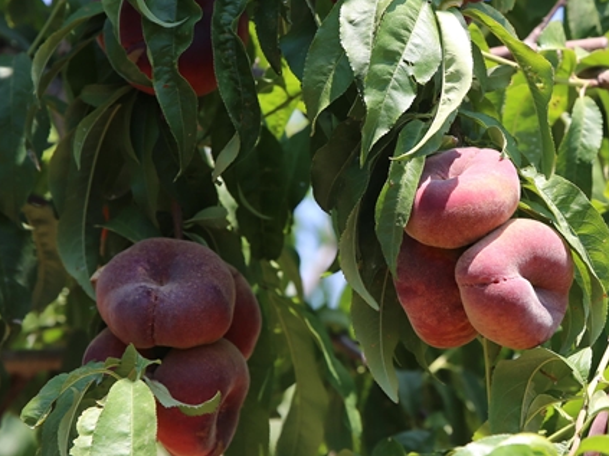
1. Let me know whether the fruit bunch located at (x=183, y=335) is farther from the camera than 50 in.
no
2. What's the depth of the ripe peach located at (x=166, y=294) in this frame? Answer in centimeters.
Close to 91.6 cm.
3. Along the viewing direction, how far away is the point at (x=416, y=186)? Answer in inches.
The camera is 33.5 in from the point at (x=416, y=186).
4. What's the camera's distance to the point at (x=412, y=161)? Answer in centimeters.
Approximately 85.1 cm.
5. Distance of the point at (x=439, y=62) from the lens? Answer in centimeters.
Close to 85.8 cm.
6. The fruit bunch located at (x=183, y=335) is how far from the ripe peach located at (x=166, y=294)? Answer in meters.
~0.022 m
